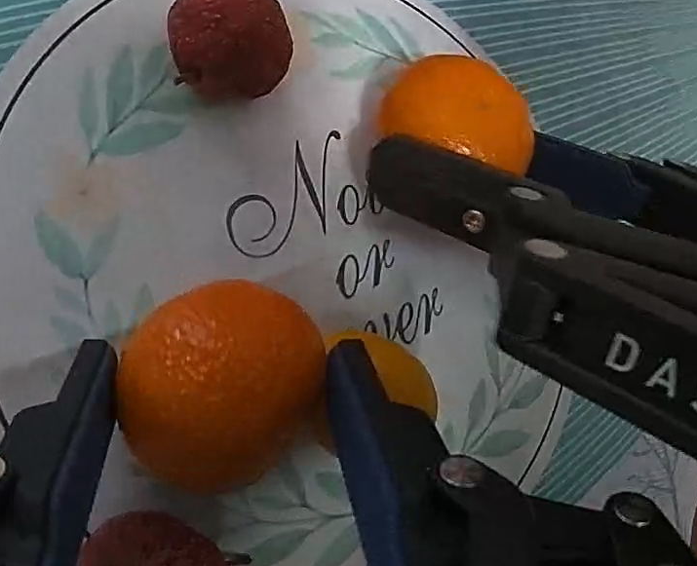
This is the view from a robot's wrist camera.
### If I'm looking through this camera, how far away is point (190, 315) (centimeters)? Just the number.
10.6

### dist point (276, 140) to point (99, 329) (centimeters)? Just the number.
7.0

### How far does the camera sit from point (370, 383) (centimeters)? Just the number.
10.4

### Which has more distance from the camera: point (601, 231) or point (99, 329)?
point (99, 329)

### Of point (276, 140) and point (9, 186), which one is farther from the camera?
point (276, 140)

